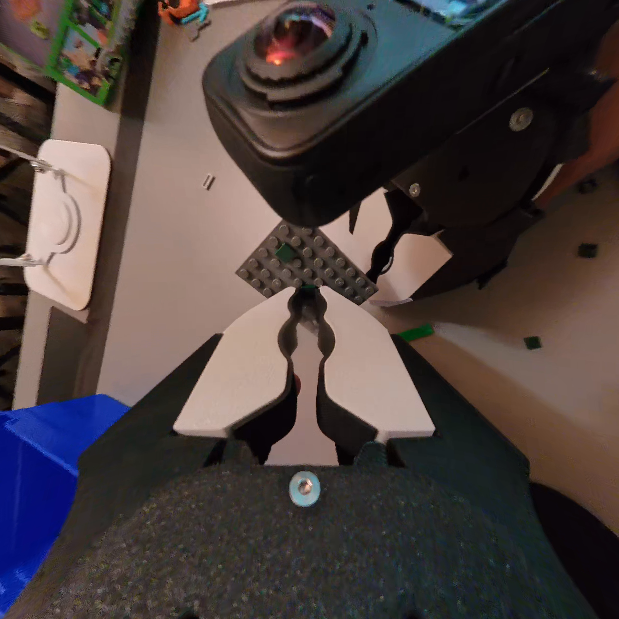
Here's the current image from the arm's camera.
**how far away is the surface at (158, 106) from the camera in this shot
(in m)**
about 0.307m

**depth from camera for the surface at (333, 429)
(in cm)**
about 7.2cm

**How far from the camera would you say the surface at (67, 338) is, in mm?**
about 387mm

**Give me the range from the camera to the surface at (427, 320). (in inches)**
about 8.2in

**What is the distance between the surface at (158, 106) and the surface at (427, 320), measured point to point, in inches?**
about 15.0in

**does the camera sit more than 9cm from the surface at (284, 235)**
yep

